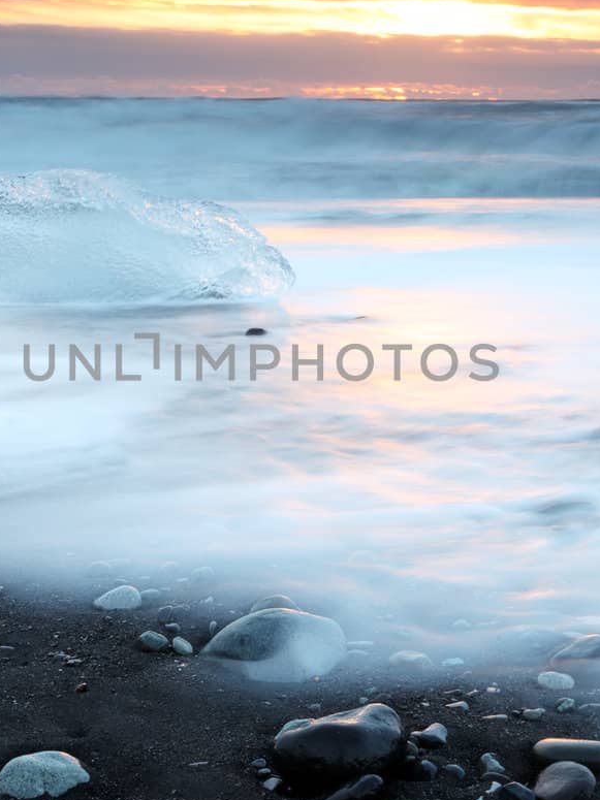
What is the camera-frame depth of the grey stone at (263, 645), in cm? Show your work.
Edge pixels: (200, 651), (346, 651)
Actual size parallel to the image plane ≈ 22.8 cm
Size in pixels = 346 − 200 = 146 px
Focal length ≈ 1270 px
Distance from the camera = focal length × actual size / size in pixels = 1270 × 22.8 / 146 = 198.3 cm
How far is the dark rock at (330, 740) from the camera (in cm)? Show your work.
Edge pixels: (271, 762), (405, 733)
Actual size parallel to the image plane ≈ 17.3 cm
Size in pixels = √((405 − 271)² + (762 − 733)²) = 137 px
Distance from the camera = focal length × actual size / size in pixels = 1270 × 17.3 / 137 = 160.4 cm
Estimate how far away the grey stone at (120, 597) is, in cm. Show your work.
Edge pixels: (93, 601), (142, 600)
Actual size parallel to the image plane ≈ 8.7 cm
Size in pixels = √((142 − 93)² + (601 − 600)²) = 49 px
Distance from the camera = focal length × actual size / size in pixels = 1270 × 8.7 / 49 = 225.5 cm
